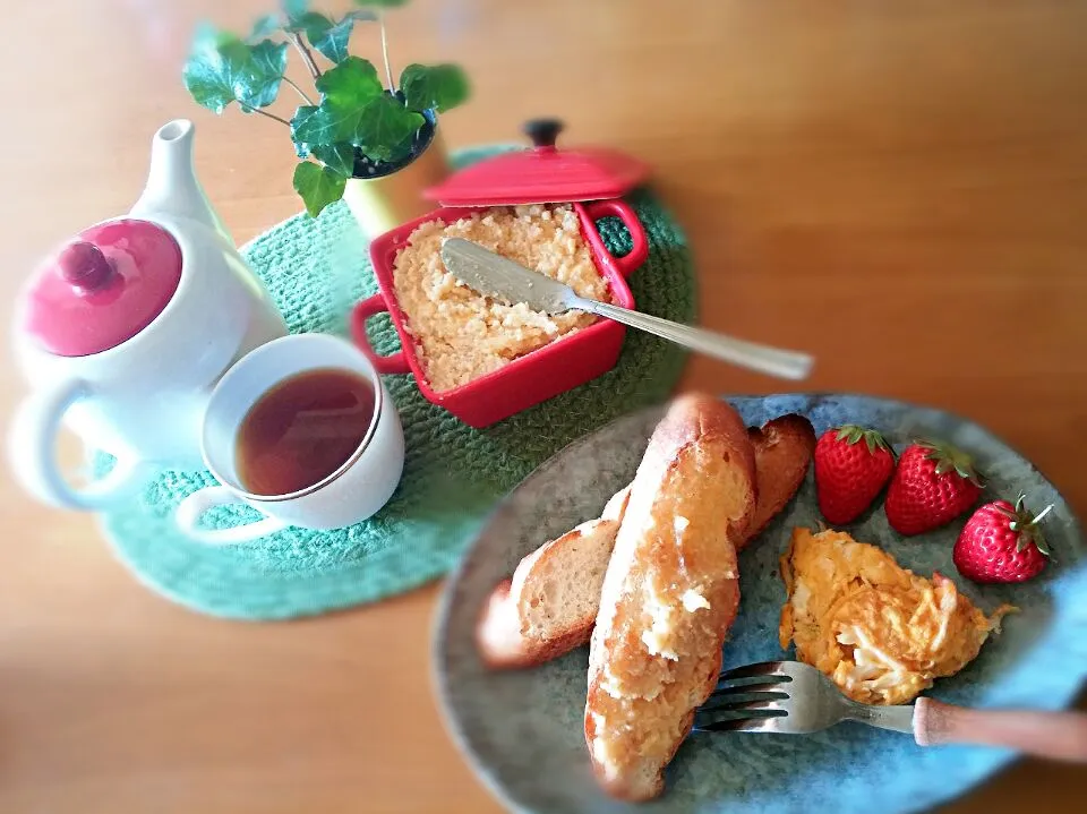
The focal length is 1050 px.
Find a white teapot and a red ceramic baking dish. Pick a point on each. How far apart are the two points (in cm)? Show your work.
White teapot: pixel (135, 336), depth ≈ 43.6 cm
Red ceramic baking dish: pixel (522, 188), depth ≈ 54.1 cm
Gap in the image plane ≈ 17.9 cm
Depth gap = 54.1 - 43.6 = 10.5 cm
Total distance = √(gap in the image plane² + depth gap²) = √(17.9² + 10.5²) = 20.8 cm
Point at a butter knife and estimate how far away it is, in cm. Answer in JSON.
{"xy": [564, 299], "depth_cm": 50.2}
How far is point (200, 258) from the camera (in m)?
0.453
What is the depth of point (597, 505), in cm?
48.3
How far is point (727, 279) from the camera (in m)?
0.556
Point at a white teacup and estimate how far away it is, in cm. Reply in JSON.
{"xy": [311, 499], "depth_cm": 44.9}
